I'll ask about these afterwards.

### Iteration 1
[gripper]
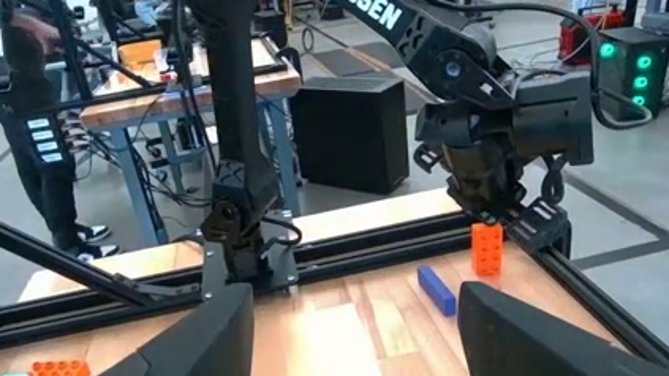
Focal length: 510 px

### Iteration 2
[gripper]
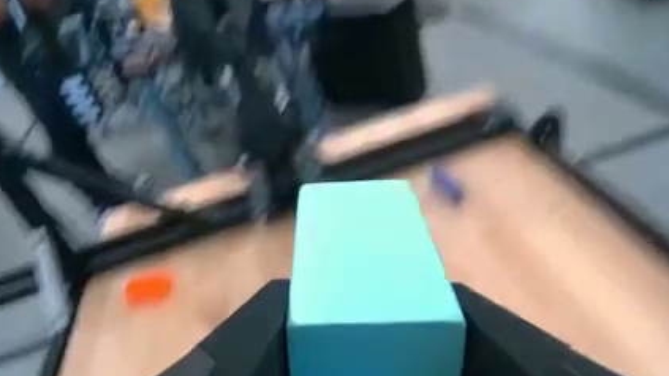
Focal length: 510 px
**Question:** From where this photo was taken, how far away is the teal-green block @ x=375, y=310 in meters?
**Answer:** approx. 0.08m

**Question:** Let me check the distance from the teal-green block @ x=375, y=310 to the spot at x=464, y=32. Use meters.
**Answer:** approx. 3.75m

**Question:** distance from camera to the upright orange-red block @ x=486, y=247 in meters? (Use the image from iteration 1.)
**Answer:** approx. 0.63m

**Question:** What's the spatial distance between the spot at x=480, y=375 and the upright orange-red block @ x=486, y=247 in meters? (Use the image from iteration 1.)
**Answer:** approx. 0.55m

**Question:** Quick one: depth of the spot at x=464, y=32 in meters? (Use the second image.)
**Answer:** approx. 3.57m

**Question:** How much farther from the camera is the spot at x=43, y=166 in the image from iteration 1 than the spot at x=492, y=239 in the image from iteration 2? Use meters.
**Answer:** 1.20m

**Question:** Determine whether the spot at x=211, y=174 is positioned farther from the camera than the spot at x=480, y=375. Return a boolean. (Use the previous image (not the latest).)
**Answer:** true

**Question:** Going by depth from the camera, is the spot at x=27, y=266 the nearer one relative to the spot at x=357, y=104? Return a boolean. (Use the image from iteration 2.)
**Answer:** true

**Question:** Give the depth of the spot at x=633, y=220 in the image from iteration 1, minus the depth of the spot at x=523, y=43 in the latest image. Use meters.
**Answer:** -0.93m

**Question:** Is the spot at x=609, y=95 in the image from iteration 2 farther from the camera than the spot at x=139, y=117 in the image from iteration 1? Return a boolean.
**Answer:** true

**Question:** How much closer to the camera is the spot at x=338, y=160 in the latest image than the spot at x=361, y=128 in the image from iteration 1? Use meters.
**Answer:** 1.73m

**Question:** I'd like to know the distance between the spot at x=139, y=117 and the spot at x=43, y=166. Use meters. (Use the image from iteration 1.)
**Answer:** approx. 0.43m

